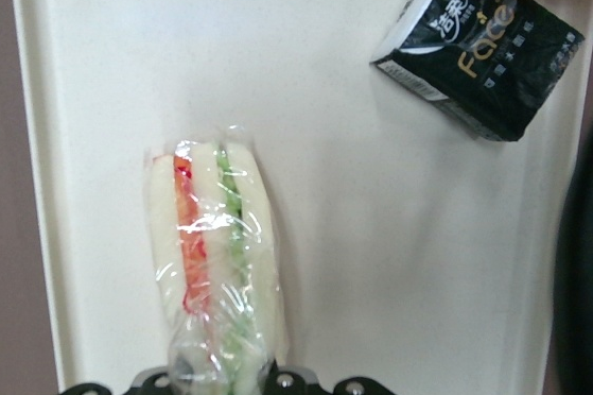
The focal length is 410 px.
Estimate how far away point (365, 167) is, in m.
0.208
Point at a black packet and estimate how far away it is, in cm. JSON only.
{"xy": [476, 41], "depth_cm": 16.9}
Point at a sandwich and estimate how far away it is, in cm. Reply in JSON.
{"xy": [215, 258], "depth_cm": 14.6}
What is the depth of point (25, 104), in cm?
19.8
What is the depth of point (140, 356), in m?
0.226
